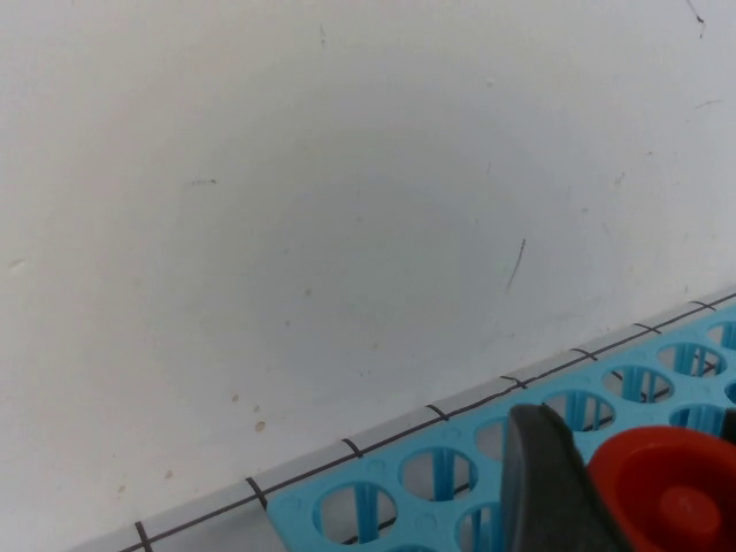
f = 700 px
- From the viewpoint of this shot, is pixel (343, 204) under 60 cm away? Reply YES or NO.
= YES
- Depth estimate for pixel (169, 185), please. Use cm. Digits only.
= 28.0
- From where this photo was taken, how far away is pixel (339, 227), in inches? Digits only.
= 12.9
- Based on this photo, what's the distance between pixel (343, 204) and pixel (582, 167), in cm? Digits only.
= 15.8
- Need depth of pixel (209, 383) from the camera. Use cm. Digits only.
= 33.3
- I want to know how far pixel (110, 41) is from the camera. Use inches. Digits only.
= 10.0
